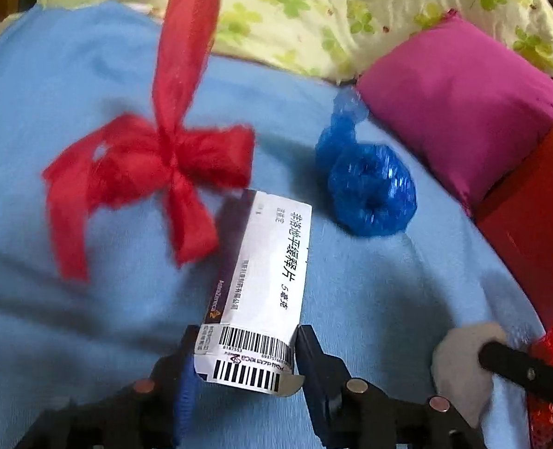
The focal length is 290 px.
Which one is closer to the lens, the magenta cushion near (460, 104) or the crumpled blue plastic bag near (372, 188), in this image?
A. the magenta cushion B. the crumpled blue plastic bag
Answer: B
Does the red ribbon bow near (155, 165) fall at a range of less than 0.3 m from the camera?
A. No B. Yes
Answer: B
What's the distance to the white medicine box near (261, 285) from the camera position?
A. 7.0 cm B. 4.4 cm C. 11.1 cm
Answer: C
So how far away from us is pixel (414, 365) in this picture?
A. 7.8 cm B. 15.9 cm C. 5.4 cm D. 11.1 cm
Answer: B
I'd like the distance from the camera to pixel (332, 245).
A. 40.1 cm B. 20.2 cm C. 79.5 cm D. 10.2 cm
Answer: B
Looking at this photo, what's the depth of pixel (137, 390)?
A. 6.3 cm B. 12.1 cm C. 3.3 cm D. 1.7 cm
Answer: A
